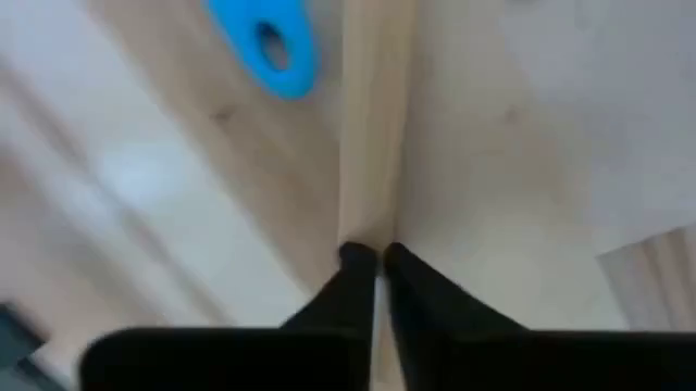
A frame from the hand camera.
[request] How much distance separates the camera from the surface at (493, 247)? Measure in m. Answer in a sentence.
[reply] In camera coordinates, the surface at (493, 247) has a depth of 0.111 metres.
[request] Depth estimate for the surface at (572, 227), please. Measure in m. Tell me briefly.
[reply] The surface at (572, 227) sits 0.104 metres from the camera.
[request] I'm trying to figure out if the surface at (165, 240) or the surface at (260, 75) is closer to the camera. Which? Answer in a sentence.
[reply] Of the surface at (260, 75) and the surface at (165, 240), the one nearer the lens is the surface at (260, 75).
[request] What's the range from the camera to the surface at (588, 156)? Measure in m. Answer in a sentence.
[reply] The range from the camera to the surface at (588, 156) is 0.095 metres.
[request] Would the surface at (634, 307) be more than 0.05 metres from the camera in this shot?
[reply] yes
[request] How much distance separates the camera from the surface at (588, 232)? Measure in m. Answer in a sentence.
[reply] By my estimate, the surface at (588, 232) is 0.105 metres from the camera.
